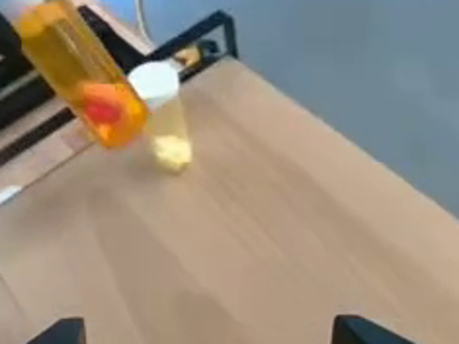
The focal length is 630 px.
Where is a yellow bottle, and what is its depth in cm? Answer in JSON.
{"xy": [61, 47], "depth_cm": 19.1}
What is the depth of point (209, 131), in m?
0.371
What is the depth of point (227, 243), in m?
0.324
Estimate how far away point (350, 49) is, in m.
1.769
